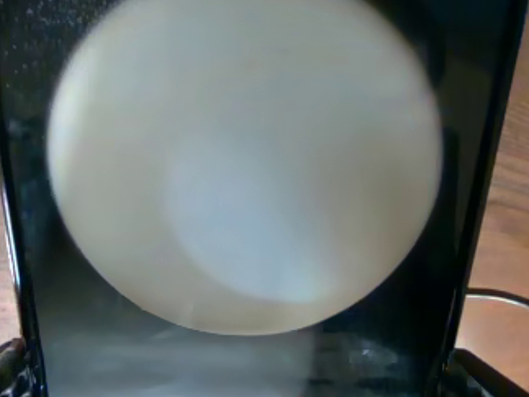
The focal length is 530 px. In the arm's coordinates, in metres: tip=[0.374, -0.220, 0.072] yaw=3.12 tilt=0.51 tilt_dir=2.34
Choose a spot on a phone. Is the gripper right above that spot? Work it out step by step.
Phone: pixel (245, 152)
Where the gripper would land: (240, 375)
Gap right in the picture ≈ 0.006 m
Gap up in the picture ≈ 0.040 m
Picture right, in the arm's axes = (cos(yaw), sin(yaw)) = (cos(3.12), sin(3.12)) = (-1.000, 0.022)
Picture up, in the arm's axes = (-sin(yaw), cos(yaw)) = (-0.022, -1.000)
Move = gap right * picture right + gap up * picture up = 0.006 * (-1.000, 0.022) + 0.040 * (-0.022, -1.000) = (-0.007, -0.040) m
New position = tip + move = (0.374, -0.220) + (-0.007, -0.040) = (0.367, -0.260) m
Length of the move = sqrt((-0.007)^2 + (-0.040)^2) = 0.041 m
Lined up (within 0.02 m)? 0.041 >= 0.02, so no
